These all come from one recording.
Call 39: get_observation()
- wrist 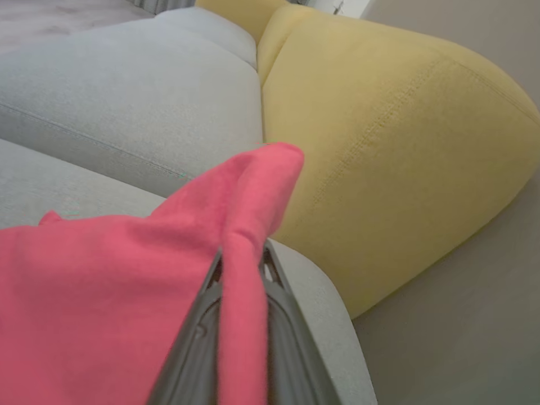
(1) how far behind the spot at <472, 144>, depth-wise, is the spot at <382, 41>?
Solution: It's 3.6 in farther away.
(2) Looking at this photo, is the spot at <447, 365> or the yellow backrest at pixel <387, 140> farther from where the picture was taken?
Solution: The spot at <447, 365> lies farther out.
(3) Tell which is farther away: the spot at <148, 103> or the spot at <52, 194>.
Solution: The spot at <148, 103>, it's more distant.
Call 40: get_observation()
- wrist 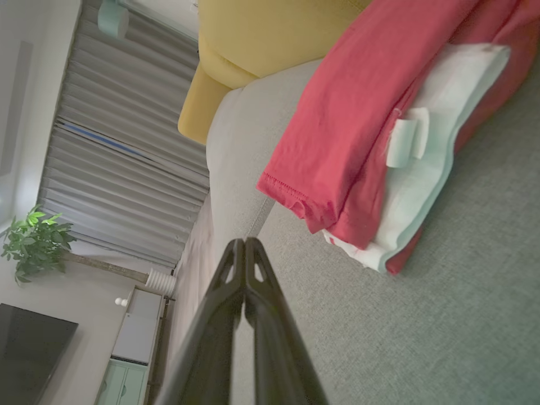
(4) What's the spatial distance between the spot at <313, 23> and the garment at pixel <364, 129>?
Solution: Approximately 18.3 in.
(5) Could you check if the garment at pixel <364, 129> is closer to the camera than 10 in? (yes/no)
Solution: Yes
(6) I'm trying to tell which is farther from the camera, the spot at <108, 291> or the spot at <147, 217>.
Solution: The more distant is the spot at <147, 217>.
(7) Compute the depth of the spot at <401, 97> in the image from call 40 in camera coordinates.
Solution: 6.3 in, roughly.
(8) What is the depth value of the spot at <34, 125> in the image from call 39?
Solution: 15.0 in or so.
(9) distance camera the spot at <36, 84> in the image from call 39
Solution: Close to 16.0 in.
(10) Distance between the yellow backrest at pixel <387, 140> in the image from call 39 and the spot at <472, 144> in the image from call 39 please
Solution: Best guess: 4.4 in.
